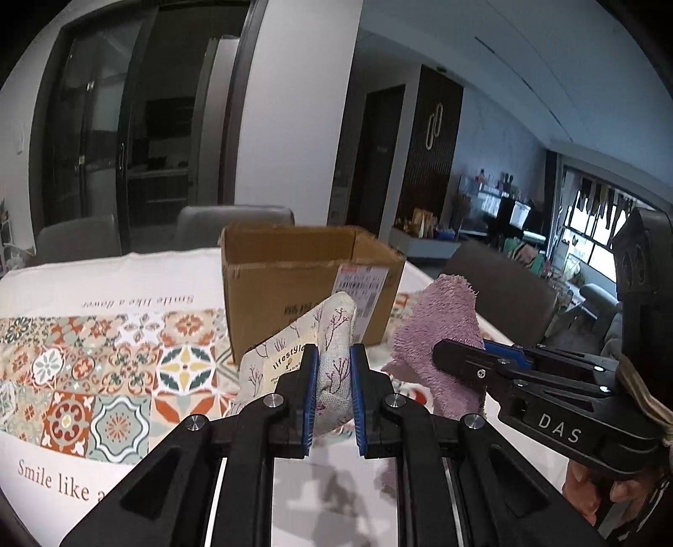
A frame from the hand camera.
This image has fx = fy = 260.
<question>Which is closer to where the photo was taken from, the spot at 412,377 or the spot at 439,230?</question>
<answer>spot at 412,377</answer>
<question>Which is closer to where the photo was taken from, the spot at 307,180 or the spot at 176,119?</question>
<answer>spot at 307,180</answer>
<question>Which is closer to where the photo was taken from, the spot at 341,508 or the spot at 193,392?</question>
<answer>spot at 341,508</answer>
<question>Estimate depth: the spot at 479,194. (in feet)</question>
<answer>9.3</answer>
